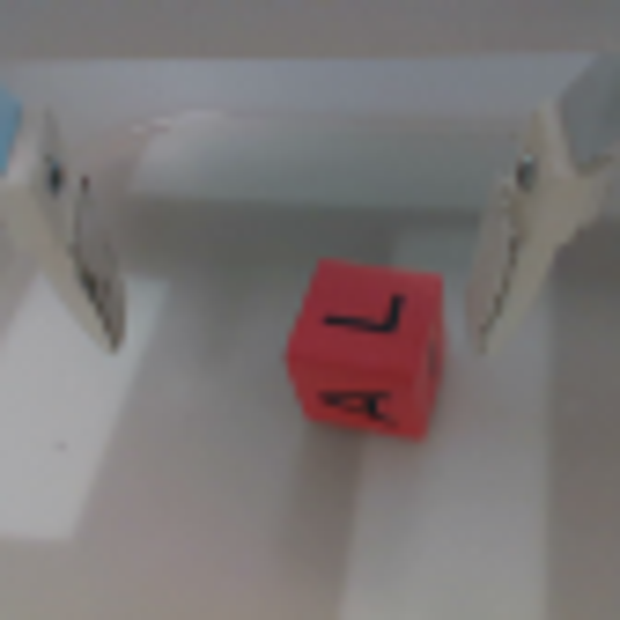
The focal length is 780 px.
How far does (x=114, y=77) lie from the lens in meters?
0.302

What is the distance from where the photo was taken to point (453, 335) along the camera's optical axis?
236 mm

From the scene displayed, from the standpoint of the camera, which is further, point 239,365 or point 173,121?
point 173,121

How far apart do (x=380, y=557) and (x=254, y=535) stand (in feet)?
0.111

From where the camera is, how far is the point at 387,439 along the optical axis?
0.718 feet

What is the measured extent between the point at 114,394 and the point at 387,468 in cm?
8.7

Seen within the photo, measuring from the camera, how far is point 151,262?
10.58 inches

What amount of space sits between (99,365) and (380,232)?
0.102m

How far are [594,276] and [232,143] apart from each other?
0.467ft

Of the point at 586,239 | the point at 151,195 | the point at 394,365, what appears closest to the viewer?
the point at 394,365

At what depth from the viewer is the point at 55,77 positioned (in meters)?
0.295

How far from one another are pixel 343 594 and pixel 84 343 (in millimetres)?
116

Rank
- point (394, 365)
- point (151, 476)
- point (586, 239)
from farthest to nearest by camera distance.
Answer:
point (586, 239) > point (151, 476) > point (394, 365)

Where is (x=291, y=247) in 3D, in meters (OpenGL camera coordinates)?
(-0.009, 0.022, -0.265)

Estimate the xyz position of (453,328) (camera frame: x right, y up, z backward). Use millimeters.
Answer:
(42, -5, -238)

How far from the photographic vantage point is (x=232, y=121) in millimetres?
307

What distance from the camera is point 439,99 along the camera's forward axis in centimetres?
29.3

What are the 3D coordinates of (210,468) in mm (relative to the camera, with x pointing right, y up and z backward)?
(-30, -45, -220)

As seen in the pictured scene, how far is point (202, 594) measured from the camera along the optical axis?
20.0cm

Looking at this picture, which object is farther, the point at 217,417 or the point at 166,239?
the point at 166,239

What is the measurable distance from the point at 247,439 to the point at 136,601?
5.1 centimetres

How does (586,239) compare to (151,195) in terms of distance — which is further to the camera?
(151,195)

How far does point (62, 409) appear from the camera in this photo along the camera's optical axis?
0.238 m
